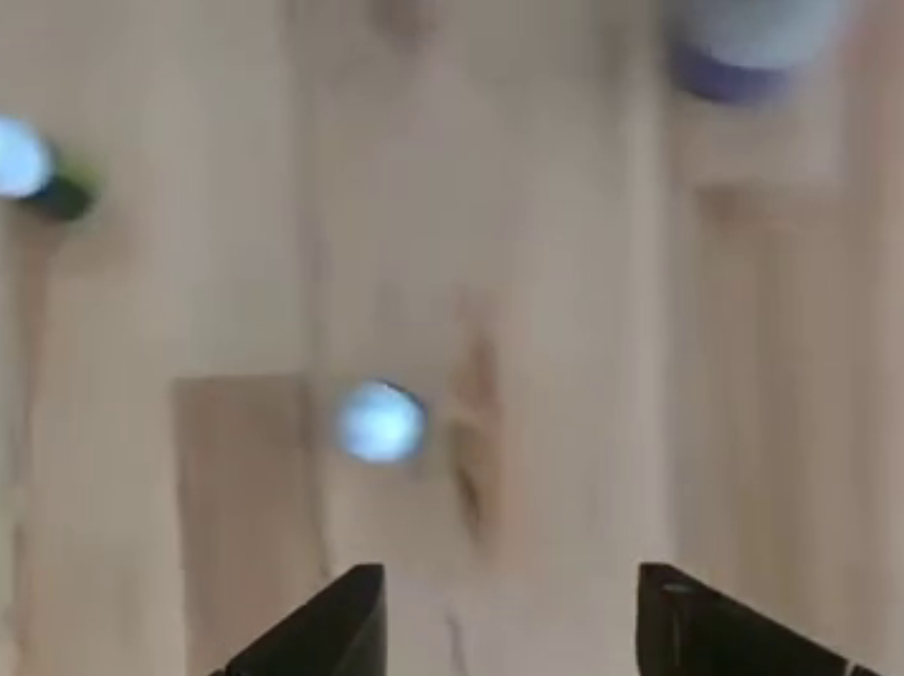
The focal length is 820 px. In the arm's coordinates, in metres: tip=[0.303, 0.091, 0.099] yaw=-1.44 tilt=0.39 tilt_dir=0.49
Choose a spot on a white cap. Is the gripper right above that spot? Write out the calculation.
White cap: at (376, 421)
Going straight down, the gripper lands at: (538, 527)
Offset right in the picture ≈ -0.035 m
Offset up in the picture ≈ 0.027 m
Picture right, in the arm's axes = (cos(yaw), sin(yaw)) = (cos(-1.44), sin(-1.44)) = (0.130, -0.991)
Picture up, in the arm's axes = (-sin(yaw), cos(yaw)) = (0.991, 0.130)
Move = offset right · picture right + offset up · picture up = -0.035 · (0.130, -0.991) + 0.027 · (0.991, 0.130) = (0.022, 0.038) m
Target = tip + move = (0.303, 0.091) + (0.022, 0.038) = (0.325, 0.129) m
Length of the move = √(0.022² + 0.038²) = 0.044 m
Lined up (within 0.02 m)? 0.044 ≥ 0.02, so no
